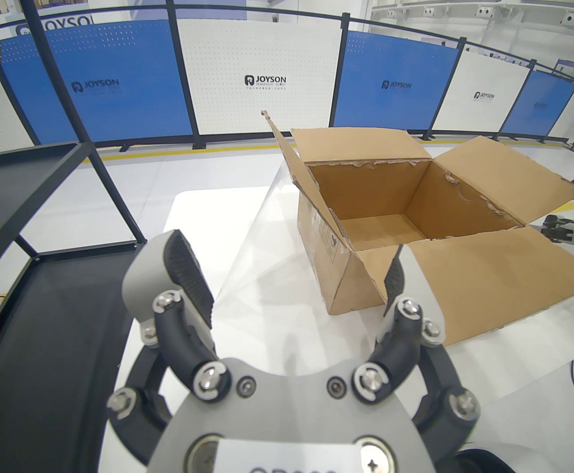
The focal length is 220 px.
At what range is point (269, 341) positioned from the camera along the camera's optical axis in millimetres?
330

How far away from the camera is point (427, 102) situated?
267.1 centimetres

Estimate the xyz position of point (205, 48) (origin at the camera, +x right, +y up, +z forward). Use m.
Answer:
(-0.751, 1.670, 1.795)

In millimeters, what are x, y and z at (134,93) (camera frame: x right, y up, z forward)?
(-1432, 1327, 1863)

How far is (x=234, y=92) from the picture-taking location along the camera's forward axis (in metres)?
2.093

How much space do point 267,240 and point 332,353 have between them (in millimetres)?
261

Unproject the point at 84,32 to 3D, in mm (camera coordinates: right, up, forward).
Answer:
(-1636, 1632, 1473)

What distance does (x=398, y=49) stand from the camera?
219.6cm

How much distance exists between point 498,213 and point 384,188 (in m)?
0.217

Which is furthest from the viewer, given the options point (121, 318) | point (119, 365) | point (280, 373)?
point (121, 318)

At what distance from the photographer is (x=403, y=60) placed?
89.81 inches

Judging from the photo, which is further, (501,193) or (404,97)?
(404,97)

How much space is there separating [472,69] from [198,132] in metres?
3.470

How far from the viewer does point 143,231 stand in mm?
1398

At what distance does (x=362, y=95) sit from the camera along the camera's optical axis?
7.963 ft

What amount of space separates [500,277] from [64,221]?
218.5 centimetres

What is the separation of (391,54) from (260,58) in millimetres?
1442

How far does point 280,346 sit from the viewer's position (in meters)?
0.325

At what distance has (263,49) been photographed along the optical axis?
6.287 ft

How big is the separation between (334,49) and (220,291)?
266.5cm

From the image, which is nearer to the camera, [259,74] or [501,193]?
[501,193]

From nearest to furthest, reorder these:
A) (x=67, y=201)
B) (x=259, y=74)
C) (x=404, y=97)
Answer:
(x=67, y=201)
(x=259, y=74)
(x=404, y=97)

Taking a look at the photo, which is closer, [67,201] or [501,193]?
[501,193]
